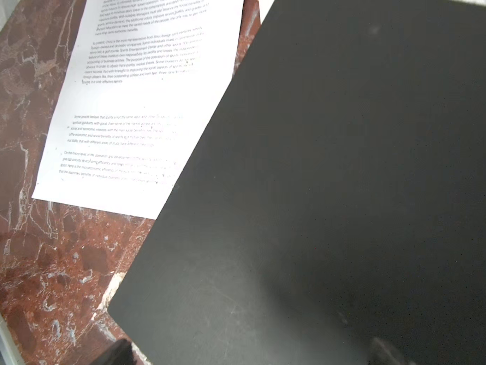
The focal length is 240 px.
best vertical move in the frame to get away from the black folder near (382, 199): down
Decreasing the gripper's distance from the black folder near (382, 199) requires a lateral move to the right.
